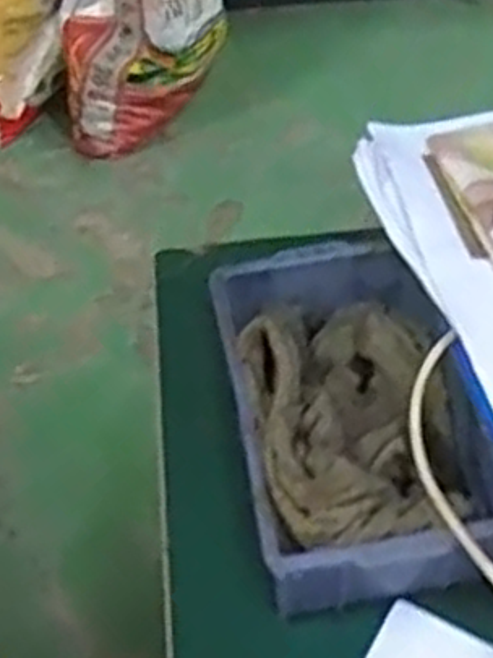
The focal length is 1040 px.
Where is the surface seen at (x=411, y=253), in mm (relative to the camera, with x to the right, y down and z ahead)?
(65, -30, 410)

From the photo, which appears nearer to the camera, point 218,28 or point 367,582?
point 367,582

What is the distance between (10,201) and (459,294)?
1424 millimetres

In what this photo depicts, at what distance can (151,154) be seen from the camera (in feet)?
5.70

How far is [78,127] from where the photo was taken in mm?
1721

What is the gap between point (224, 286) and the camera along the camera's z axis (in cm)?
46.0

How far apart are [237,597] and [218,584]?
0.033 feet

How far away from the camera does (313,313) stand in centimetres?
48.2

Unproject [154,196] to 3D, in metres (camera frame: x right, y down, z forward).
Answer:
(-0.147, -0.212, 1.649)

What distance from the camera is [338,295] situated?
0.49 metres

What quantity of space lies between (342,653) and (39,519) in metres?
0.96

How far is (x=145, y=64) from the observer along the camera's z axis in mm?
1619

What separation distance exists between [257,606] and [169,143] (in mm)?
1375

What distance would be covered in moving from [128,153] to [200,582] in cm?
137.9

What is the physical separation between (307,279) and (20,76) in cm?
133.3

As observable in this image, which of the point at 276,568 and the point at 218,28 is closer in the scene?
the point at 276,568

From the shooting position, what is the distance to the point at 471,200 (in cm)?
41.5

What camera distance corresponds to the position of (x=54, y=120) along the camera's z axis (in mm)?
1832

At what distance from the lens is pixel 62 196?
169.2cm

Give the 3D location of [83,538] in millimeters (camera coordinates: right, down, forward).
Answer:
(-201, 255, 1319)
